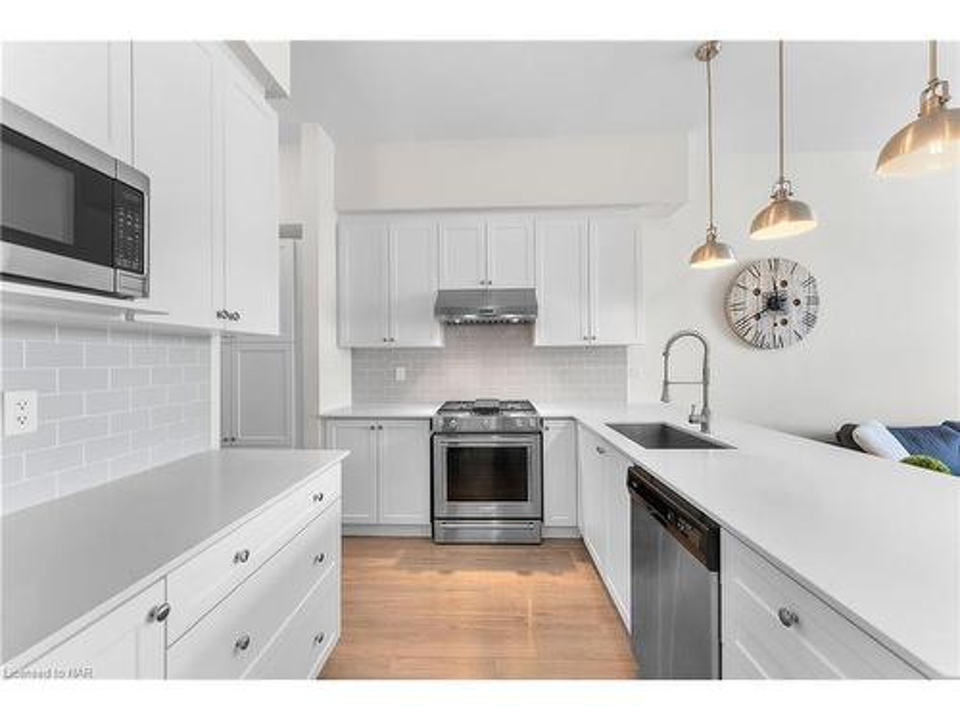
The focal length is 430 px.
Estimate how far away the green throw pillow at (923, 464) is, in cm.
188.3
